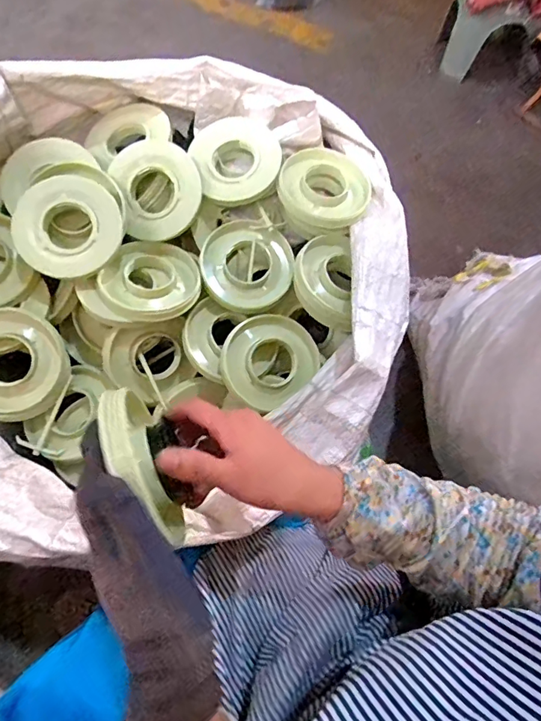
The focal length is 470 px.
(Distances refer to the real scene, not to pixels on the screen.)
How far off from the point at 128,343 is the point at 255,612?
14.04 inches

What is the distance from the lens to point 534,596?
0.34 m

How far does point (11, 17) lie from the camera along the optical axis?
189.5cm

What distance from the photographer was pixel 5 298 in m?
0.63

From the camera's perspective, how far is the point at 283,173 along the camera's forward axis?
65.7 centimetres

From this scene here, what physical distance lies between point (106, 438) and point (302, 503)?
147 mm

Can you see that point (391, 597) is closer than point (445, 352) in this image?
Yes

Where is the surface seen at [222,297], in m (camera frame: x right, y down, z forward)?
(-0.066, -0.087, 0.652)

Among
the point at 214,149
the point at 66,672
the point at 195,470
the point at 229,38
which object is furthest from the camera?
the point at 229,38

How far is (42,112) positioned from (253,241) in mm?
341

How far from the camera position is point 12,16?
1.89 meters

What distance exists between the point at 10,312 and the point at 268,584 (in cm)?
45.0

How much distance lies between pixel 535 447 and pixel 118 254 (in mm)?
570

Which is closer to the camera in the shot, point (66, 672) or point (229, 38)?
point (66, 672)

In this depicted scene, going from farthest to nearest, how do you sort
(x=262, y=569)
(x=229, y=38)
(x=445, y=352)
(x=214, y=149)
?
1. (x=229, y=38)
2. (x=445, y=352)
3. (x=214, y=149)
4. (x=262, y=569)

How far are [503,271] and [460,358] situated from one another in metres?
0.34

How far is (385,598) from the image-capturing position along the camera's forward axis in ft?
1.51

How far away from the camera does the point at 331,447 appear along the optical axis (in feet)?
1.78

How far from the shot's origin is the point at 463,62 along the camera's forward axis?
2164 mm

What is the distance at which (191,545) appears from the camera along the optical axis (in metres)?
0.49

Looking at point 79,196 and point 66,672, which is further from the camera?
point 79,196

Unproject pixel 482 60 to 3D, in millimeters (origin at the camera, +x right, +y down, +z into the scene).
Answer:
(972, -1377, 2171)

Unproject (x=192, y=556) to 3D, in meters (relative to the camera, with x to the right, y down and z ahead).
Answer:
(-0.081, 0.204, 0.494)
